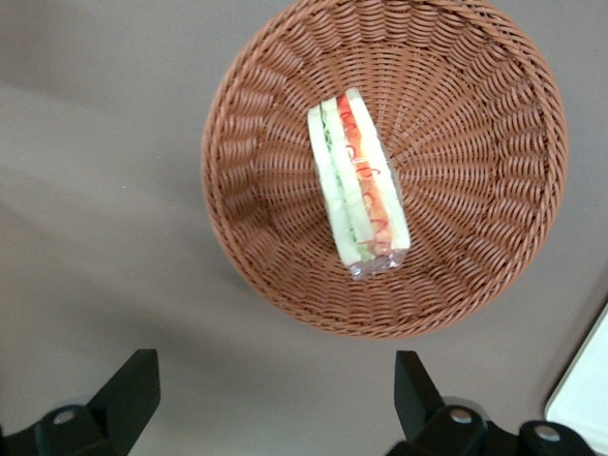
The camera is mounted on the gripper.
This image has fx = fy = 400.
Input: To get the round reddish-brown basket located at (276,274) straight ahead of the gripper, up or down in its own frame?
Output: You'd move down.
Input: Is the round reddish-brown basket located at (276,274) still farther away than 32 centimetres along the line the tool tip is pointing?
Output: No
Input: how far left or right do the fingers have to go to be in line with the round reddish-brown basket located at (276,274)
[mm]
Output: That's 17 millimetres left.
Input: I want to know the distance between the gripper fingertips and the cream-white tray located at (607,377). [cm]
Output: Close to 42.2 centimetres.
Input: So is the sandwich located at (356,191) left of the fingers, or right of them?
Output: Right!
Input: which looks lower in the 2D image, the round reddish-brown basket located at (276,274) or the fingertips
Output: The fingertips are lower in the 2D image.
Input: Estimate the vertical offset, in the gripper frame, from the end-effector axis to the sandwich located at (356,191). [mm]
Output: It's 57 millimetres up in the gripper's frame.
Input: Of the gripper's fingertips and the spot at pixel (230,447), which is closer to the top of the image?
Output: The gripper's fingertips are nearer the top of the image than the spot at pixel (230,447).
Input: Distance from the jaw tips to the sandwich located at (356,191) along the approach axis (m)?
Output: About 0.132 metres.
